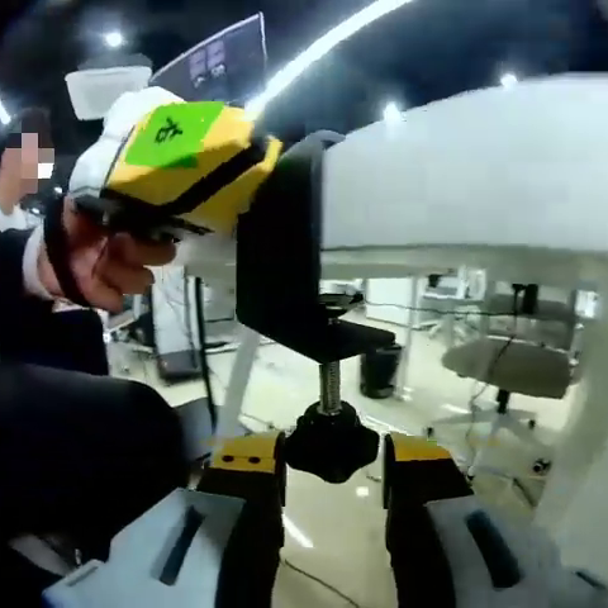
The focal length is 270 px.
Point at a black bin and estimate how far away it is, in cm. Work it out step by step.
Pixel: (380, 364)
Edges: (360, 366), (395, 373)
Size in pixels = √((395 - 360)² + (373 - 366)²) = 36 px
Real size ≈ 19.7 cm
Depth = focal length · real size / size in pixels = 270 · 19.7 / 36 = 147.8 cm
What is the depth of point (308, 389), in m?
1.518
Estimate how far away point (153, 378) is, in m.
1.399
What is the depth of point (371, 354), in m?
1.407
